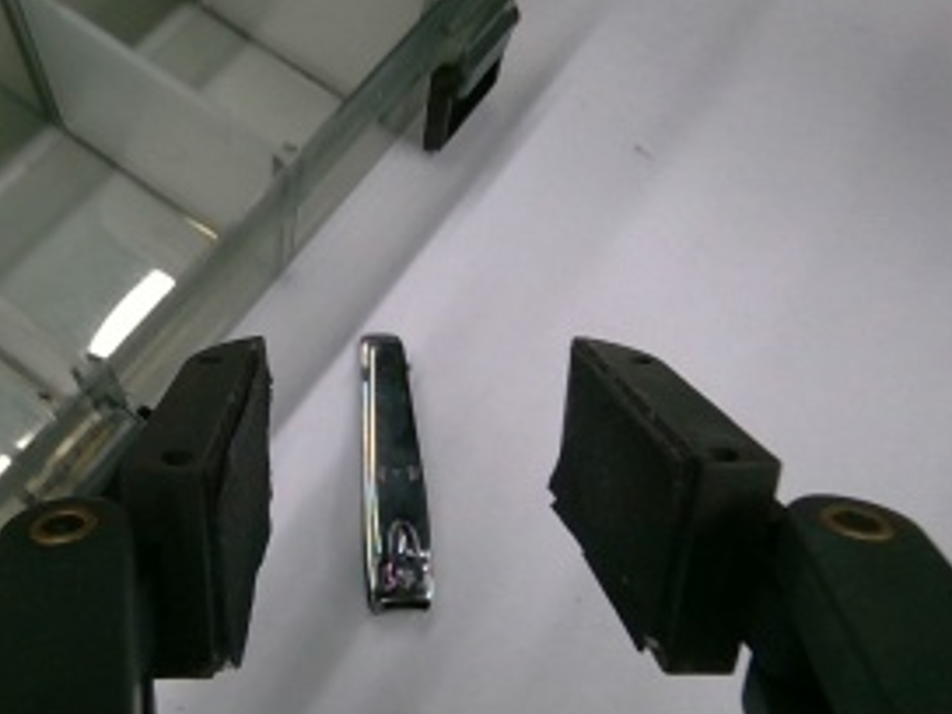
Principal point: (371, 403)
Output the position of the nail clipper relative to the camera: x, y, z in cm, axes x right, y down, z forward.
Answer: (0.4, 1.3, 14.7)
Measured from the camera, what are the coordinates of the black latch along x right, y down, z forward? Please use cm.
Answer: (1.7, -6.5, 16.1)
